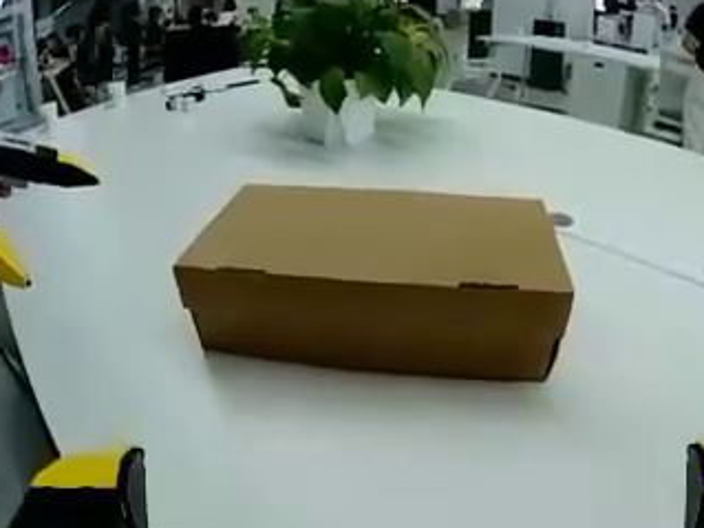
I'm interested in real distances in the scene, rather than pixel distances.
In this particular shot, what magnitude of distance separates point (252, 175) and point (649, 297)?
604 millimetres

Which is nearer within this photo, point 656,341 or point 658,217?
point 656,341

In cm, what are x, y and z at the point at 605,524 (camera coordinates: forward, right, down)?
(22.7, 15.3, 16.7)

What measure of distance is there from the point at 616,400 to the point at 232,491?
0.291 metres

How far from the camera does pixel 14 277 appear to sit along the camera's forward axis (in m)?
0.255

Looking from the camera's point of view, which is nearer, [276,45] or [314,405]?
[314,405]

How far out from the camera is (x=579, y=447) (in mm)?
282

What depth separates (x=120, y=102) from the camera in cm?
143.3

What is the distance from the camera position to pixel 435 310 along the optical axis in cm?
31.7

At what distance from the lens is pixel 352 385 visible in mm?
355

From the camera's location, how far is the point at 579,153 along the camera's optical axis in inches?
31.04

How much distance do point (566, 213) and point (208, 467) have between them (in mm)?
531

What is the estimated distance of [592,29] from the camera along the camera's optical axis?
446.6 cm

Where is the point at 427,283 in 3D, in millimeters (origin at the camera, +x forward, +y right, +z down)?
(307, 50, 13)

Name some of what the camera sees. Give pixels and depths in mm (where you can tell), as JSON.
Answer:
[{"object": "shoe box", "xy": [376, 279], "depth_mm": 315}, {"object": "white pot", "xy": [336, 122]}]

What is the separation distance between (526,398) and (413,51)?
2.039 feet

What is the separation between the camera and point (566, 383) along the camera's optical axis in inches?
13.20

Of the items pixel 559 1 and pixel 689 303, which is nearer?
pixel 689 303
